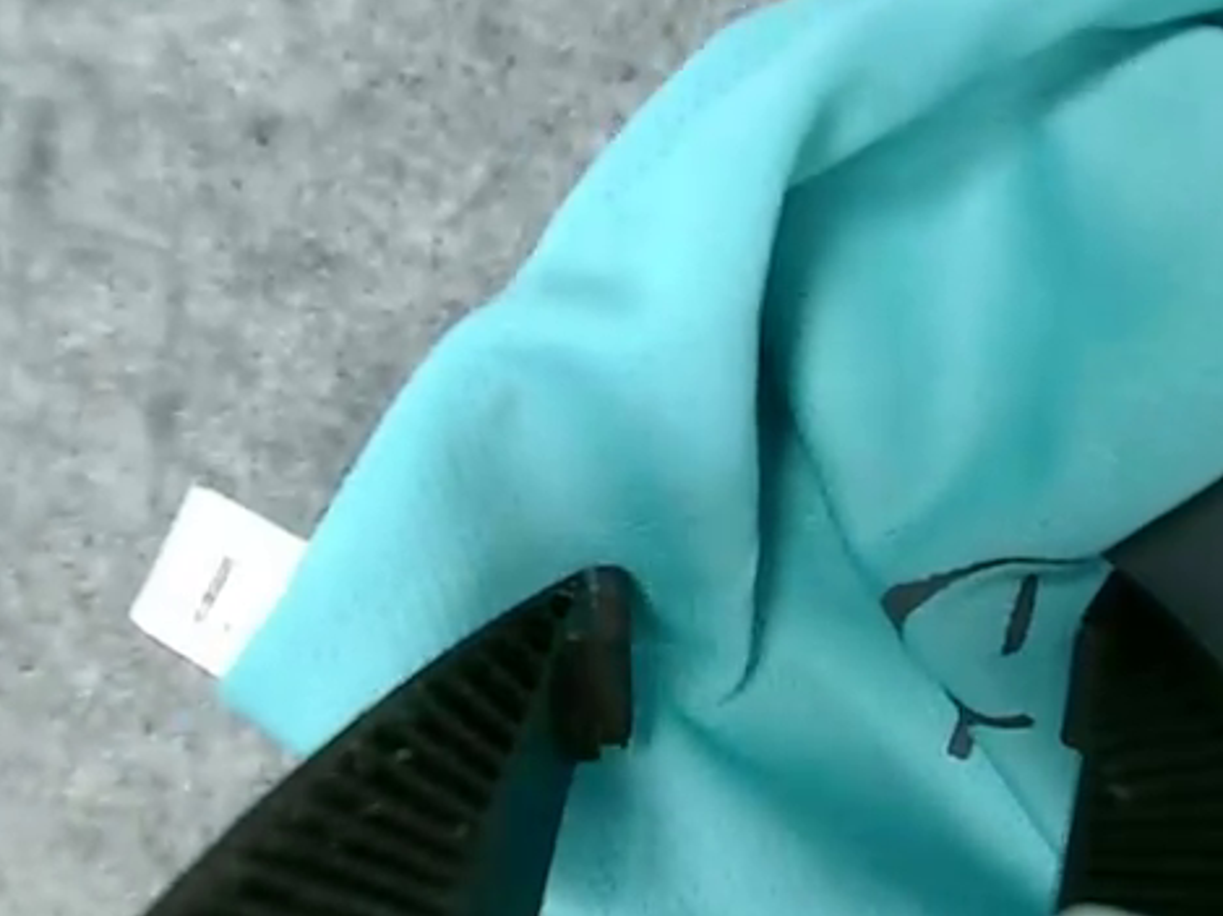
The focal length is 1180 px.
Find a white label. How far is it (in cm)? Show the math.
Location: (217, 572)
Opposite edges: (175, 650), (250, 512)
Size in pixels = sqrt((250 - 175)^2 + (650 - 512)^2) = 157 px
True size ≈ 1.8 cm
Distance = focal length * true size / size in pixels = 1180 * 1.8 / 157 = 13.5 cm
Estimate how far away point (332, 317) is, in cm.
12.4
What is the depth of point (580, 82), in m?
0.119
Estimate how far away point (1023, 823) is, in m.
0.129
